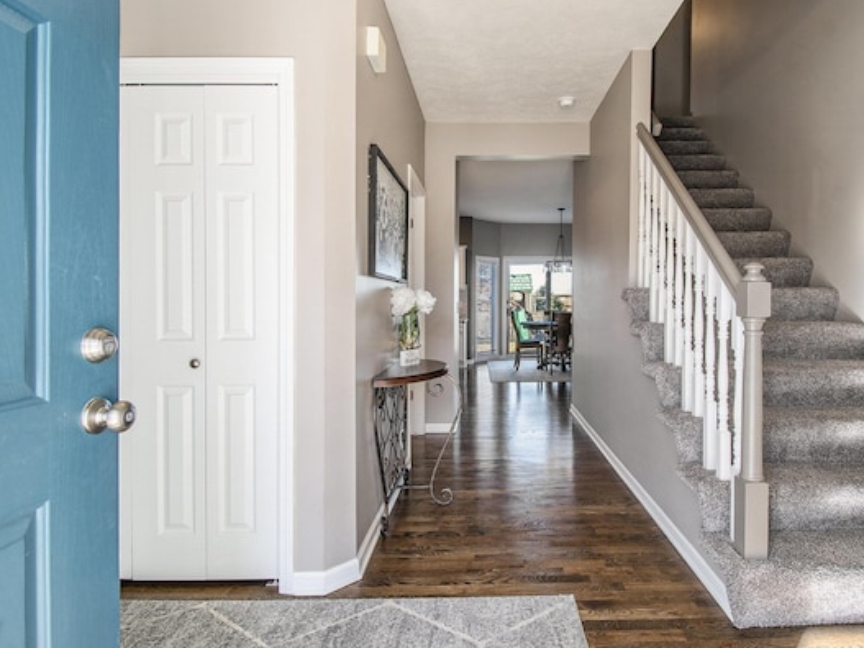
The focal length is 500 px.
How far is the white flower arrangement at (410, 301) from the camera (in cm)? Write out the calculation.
Edges: (389, 300), (436, 300)
Real size ~ 25.3 cm
Size in pixels = 436 - 389 = 47 px
Depth = focal length * real size / size in pixels = 500 * 25.3 / 47 = 269.1 cm
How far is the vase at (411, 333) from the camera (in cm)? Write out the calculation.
Edges: (409, 310), (410, 365)
Real size ~ 30.6 cm
Size in pixels = sqrt((410 - 409)**2 + (365 - 310)**2) = 55 px
Depth = focal length * real size / size in pixels = 500 * 30.6 / 55 = 278.2 cm
